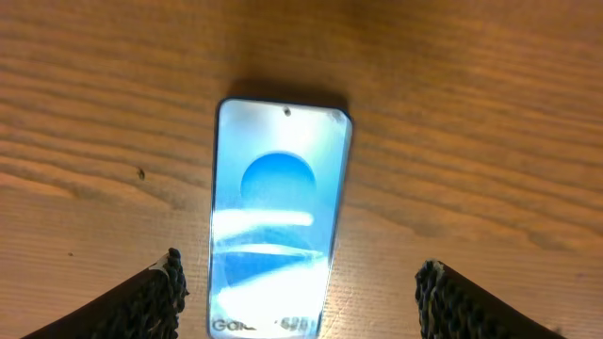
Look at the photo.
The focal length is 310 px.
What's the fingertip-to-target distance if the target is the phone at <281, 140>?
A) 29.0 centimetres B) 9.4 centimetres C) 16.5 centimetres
B
